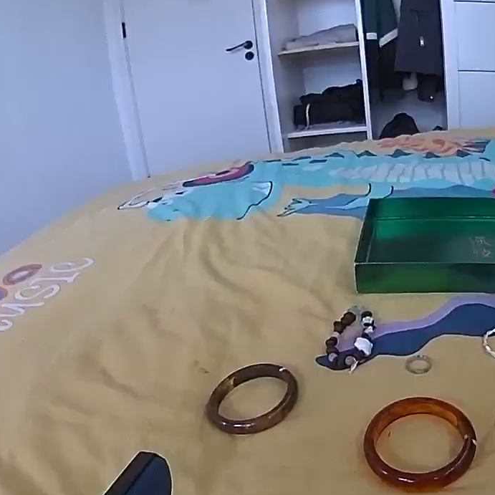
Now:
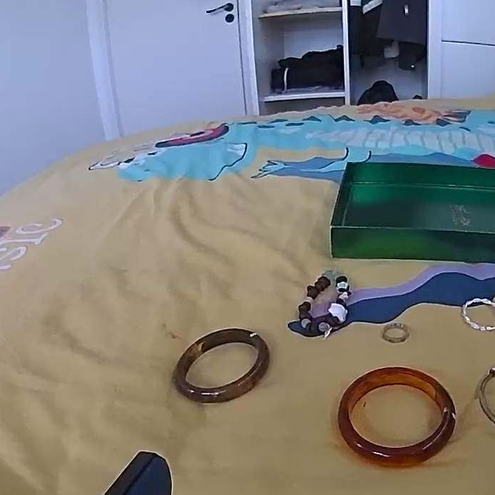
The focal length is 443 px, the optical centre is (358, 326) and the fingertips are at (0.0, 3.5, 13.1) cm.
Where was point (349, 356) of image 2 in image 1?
[374, 387]
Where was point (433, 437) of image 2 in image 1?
[455, 463]
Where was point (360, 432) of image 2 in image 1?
[385, 460]
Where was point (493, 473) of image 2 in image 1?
out of view
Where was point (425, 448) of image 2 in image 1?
[447, 473]
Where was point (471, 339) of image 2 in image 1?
[492, 367]
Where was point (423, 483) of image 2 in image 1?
out of view
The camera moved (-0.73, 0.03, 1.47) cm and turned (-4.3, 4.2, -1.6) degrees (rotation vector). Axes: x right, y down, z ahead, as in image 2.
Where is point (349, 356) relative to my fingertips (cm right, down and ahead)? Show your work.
Match in image 1: (374, 387)
Lens distortion: too large to triangulate
Depth ≈ 33.6 cm
Right of the camera = (x − centre x) × depth / focal length = (349 − 358) × 33.6 / 443 = -0.7 cm
Down from the camera = (y − centre y) × depth / focal length = (356 − 326) × 33.6 / 443 = 2.3 cm
Offset = (right, down, depth) − fingertips = (-0.7, 2.3, 33.6) − (0.0, 3.5, 13.1) = (-0.7, -1.2, 20.5) cm
Between the fingers? no
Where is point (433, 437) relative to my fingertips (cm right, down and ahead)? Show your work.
Match in image 1: (455, 463)
Lens distortion: too large to triangulate
Depth ≈ 26.0 cm
Right of the camera ≈ 4.6 cm
Down from the camera ≈ 6.7 cm
Offset = (right, down, depth) − fingertips = (4.6, 6.7, 26.0) − (0.0, 3.5, 13.1) = (4.6, 3.2, 12.9) cm
Between the fingers? no
